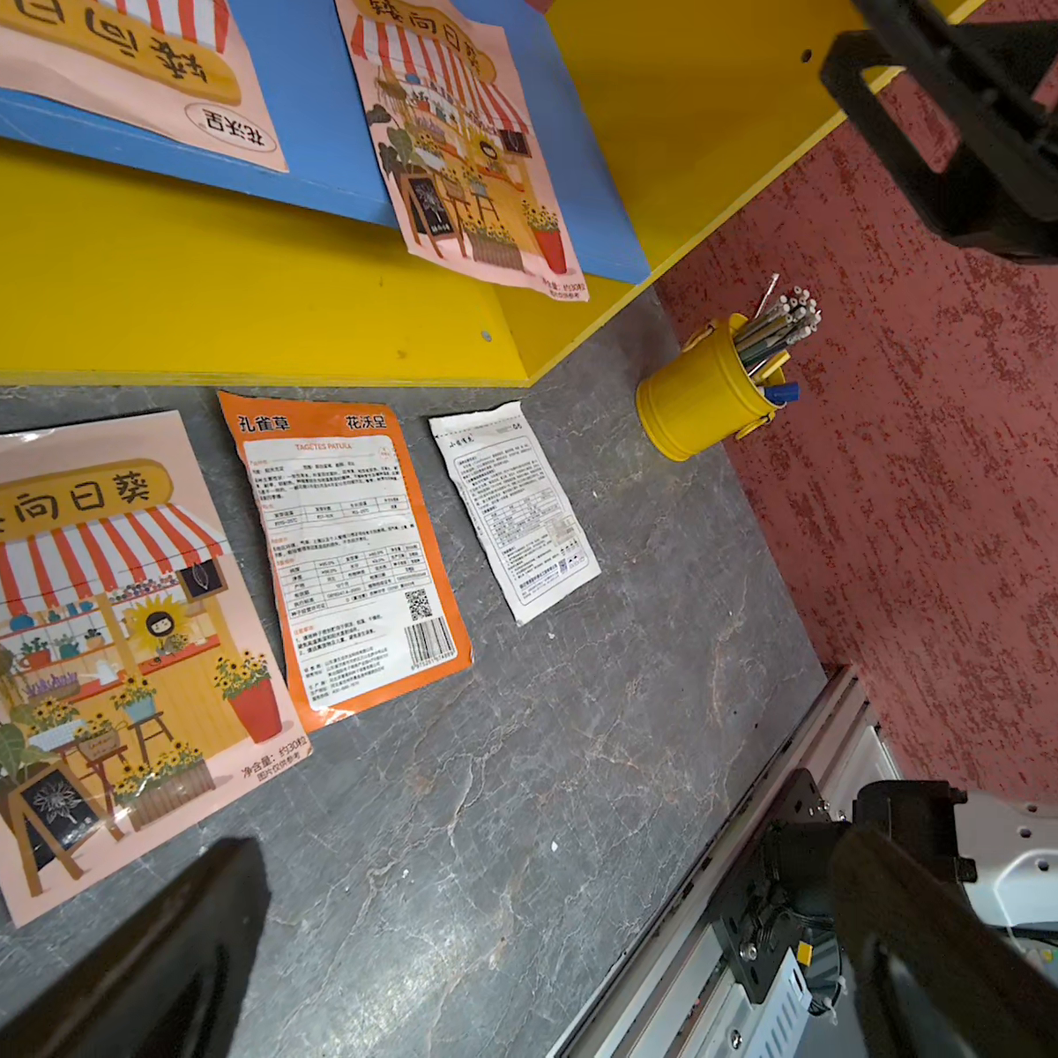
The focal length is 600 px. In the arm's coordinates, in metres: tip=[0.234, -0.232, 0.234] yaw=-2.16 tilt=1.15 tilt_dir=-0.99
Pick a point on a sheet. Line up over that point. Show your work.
Sheet: pixel (108, 692)
Going straight down, the gripper lands at: (187, 881)
Gap right in the image ≈ -0.047 m
Gap up in the image ≈ 0.063 m
Image right, in the arm's axes = (cos(yaw), sin(yaw)) = (cos(-2.16), sin(-2.16)) = (-0.556, -0.831)
Image up, in the arm's axes = (-sin(yaw), cos(yaw)) = (0.831, -0.556)
Move = gap right × image right + gap up × image up = -0.047 × (-0.556, -0.831) + 0.063 × (0.831, -0.556) = (0.078, 0.004) m
Goal = tip + move = (0.234, -0.232) + (0.078, 0.004) = (0.312, -0.228) m
Distance to move = √(0.078² + 0.004²) = 0.078 m
Already lined up (within 0.02 m)? 0.078 ≥ 0.02, so no
